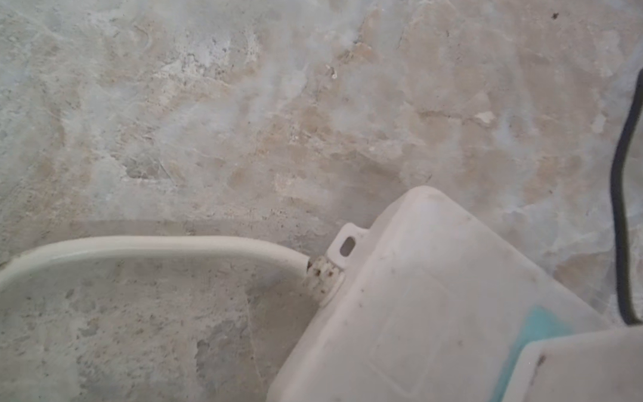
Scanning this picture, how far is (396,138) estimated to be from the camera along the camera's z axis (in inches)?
6.53

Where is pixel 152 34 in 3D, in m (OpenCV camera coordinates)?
(-0.068, -0.061, 0.154)

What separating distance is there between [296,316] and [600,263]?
0.400 ft

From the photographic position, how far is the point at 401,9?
191mm

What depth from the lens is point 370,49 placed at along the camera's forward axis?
17.8 cm

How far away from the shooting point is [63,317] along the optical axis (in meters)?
0.111

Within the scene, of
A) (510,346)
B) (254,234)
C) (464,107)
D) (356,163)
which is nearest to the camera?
(510,346)

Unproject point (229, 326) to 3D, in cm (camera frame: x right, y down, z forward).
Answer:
(-3.0, 3.8, 12.4)

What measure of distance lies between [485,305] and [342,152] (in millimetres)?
72

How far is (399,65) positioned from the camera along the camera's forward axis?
0.179m

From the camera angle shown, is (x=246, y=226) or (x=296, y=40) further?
(x=296, y=40)

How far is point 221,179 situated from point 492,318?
0.306ft

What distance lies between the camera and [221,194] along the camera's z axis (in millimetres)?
138

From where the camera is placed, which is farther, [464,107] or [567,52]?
[567,52]

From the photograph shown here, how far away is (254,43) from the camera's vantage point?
164 millimetres

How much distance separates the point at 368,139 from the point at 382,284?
0.070 m

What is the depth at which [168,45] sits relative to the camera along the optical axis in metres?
0.154
